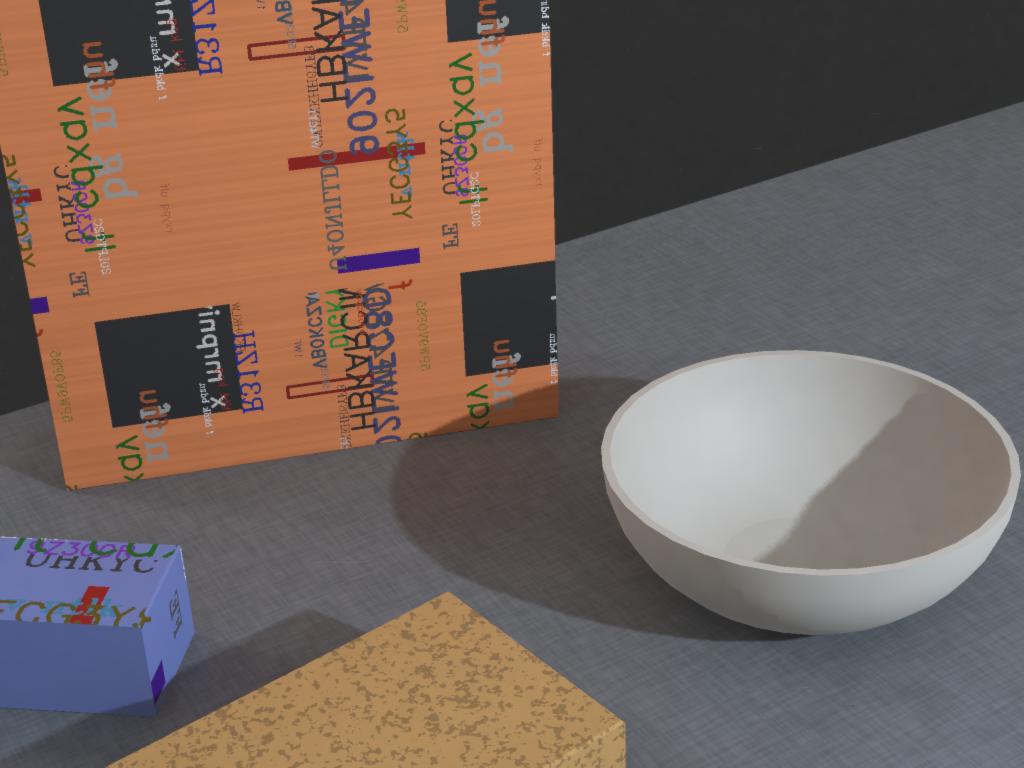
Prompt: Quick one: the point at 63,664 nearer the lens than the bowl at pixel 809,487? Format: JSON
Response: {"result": true}

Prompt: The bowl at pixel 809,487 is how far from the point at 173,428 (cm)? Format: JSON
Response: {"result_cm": 23.9}

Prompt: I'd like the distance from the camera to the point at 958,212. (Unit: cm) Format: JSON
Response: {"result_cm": 86.3}

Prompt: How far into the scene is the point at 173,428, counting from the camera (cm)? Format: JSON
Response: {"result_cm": 67.3}

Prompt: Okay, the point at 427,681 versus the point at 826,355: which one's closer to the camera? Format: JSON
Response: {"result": "point at 427,681"}

